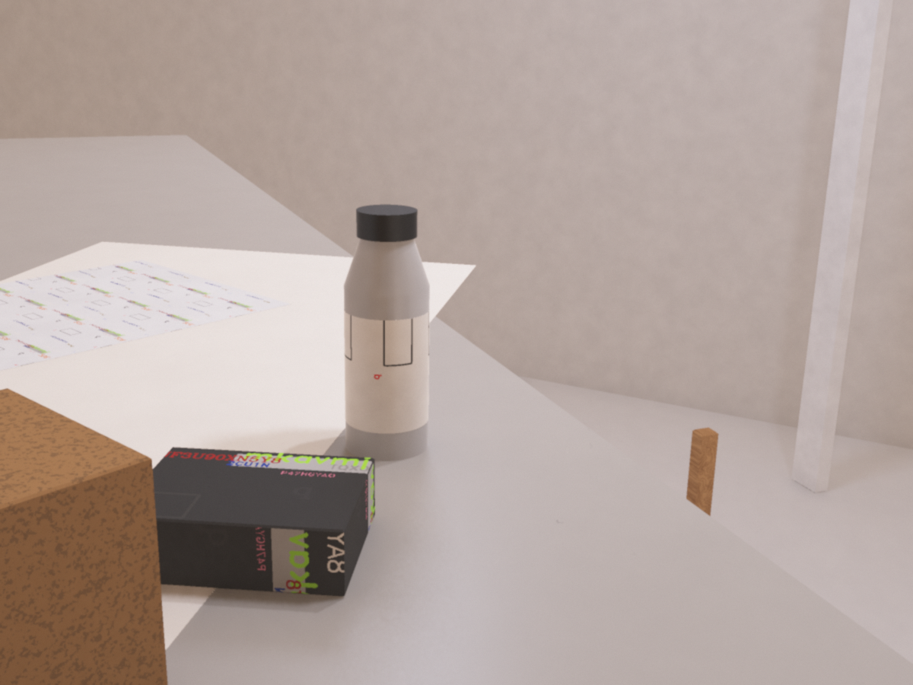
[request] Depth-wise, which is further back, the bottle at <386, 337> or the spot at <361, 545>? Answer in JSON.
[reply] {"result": "bottle at <386, 337>"}
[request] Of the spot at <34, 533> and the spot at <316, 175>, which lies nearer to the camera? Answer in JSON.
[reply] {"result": "spot at <34, 533>"}
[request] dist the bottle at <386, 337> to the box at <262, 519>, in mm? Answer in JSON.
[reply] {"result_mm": 135}
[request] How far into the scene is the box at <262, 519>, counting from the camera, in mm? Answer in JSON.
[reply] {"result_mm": 407}
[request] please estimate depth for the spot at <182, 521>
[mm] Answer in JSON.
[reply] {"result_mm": 405}
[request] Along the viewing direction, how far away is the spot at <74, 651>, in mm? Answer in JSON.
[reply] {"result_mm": 308}
